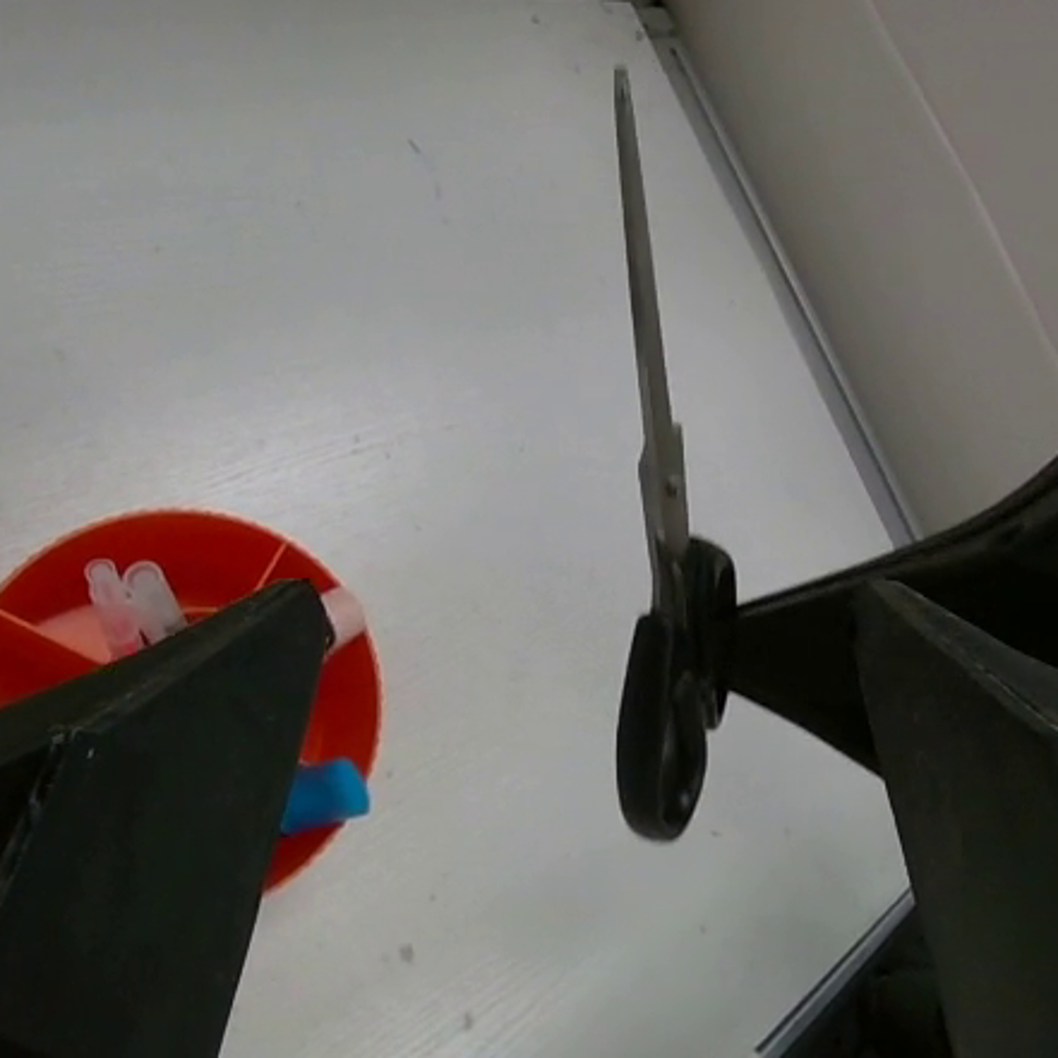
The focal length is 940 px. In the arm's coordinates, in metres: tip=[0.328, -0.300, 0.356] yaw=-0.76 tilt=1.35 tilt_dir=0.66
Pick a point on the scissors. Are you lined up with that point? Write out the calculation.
Scissors: pixel (682, 639)
Where the gripper would land if it went straight down: (181, 799)
Error right in the image ≈ 0.038 m
Error up in the image ≈ 0.004 m
Image right, in the arm's axes = (cos(yaw), sin(yaw)) = (cos(-0.76), sin(-0.76)) = (0.725, -0.689)
Image up, in the arm's axes = (-sin(yaw), cos(yaw)) = (0.689, 0.725)
Move = error right × image right + error up × image up = 0.038 × (0.725, -0.689) + 0.004 × (0.689, 0.725) = (0.030, -0.023) m
Goal = tip + move = (0.328, -0.300) + (0.030, -0.023) = (0.358, -0.323) m
Distance to move = √(0.030² + (-0.023)²) = 0.038 m
Lined up (within 0.02 m)? 0.038 ≥ 0.02, so no
